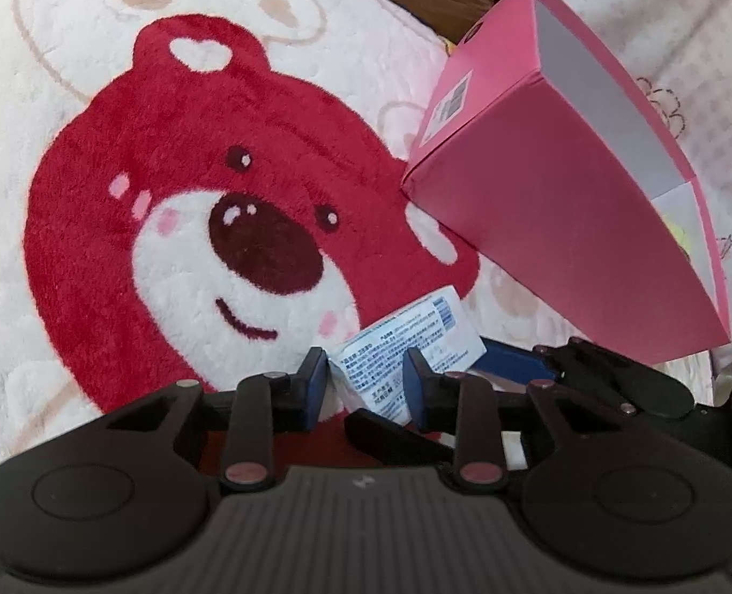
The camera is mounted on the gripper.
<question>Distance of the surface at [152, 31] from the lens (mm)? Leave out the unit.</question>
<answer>166</answer>
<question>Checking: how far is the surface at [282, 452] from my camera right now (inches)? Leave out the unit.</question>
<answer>5.6</answer>
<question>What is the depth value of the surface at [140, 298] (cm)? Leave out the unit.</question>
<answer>13.3</answer>
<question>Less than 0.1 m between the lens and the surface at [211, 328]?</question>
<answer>no</answer>
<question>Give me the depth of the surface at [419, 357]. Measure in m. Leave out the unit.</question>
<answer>0.135</answer>
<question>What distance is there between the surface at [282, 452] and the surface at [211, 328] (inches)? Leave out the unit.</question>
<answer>2.2</answer>
